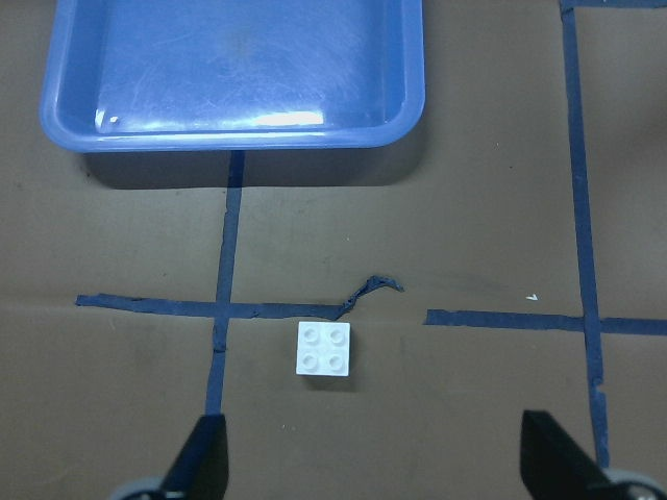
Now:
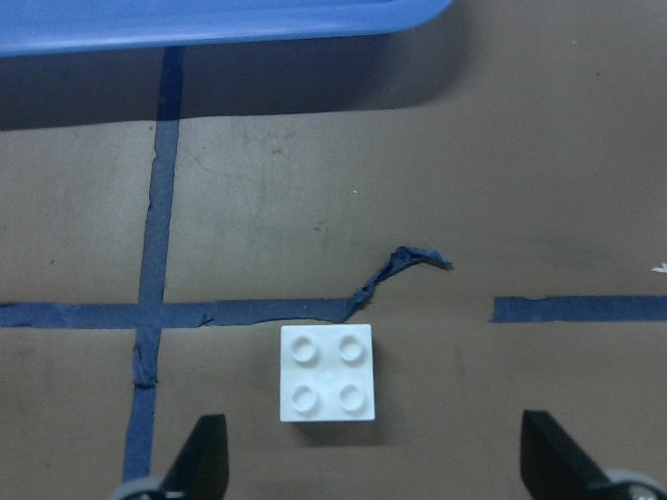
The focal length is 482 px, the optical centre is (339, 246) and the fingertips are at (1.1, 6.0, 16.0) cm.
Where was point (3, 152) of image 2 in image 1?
[132, 204]
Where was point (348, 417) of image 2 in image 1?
[333, 373]
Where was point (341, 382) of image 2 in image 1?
[330, 354]
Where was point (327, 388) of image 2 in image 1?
[323, 357]
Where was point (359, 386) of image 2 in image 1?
[340, 357]
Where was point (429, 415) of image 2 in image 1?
[382, 375]
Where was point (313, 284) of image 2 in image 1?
[319, 296]
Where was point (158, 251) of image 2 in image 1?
[228, 271]
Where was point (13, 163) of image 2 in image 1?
[139, 211]
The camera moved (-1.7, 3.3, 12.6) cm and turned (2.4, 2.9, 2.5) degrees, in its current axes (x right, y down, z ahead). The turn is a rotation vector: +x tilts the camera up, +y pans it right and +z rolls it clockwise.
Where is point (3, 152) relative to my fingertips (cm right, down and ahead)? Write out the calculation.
Same point in image 1: (132, 204)
Lens distortion: small
Without the rotation = (132, 204) rotated by (-2.4, -2.9, -2.5) degrees = (102, 233)
Parallax in x = 102 - 3 = 99 px
Pixels from centre = 102 - 339 = -237 px
Depth = (focal length × move right - pixels from centre × move ahead) / parallax = (482 × (-1.7) - (-237) × 12.6) / 99 = (-819.4 - (-2986.2)) / 99 = 2166.8 / 99 = 21.9 cm
Right of the camera = (x - centre x) × depth / focal length = (3 - 339) × 21.9 / 482 = -15.3 cm
Down from the camera = (y - centre y) × depth / focal length = (152 - 246) × 21.9 / 482 = -4.3 cm
From the fingertips = (right, down, depth) - fingertips = (-15.3, -4.3, 21.9) - (1.1, 6.0, 16.0) = (-16.4, -10.3, 5.9) cm
Would closing now pinch that exact spot? no
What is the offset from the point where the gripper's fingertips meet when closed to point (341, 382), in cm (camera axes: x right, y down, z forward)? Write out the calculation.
Same point in image 1: (330, 354)
Lens distortion: small
Without the rotation = (330, 354) rotated by (-2.4, -2.9, -2.5) degrees = (311, 376)
Parallax in x = 311 - 341 = -30 px
Pixels from centre = 311 - 339 = -28 px
Depth = (focal length × move right - pixels from centre × move ahead) / parallax = (482 × (-1.7) - (-28) × 12.6) / (-30) = (-819.4 - (-352.8)) / (-30) = -466.6 / (-30) = 15.6 cm
Right of the camera = (x - centre x) × depth / focal length = (341 - 339) × 15.6 / 482 = 0.1 cm
Down from the camera = (y - centre y) × depth / focal length = (382 - 246) × 15.6 / 482 = 4.4 cm
From the fingertips = (right, down, depth) - fingertips = (0.1, 4.4, 15.6) - (1.1, 6.0, 16.0) = (-1.0, -1.6, -0.4) cm
Would closing now pinch that exact spot? maybe
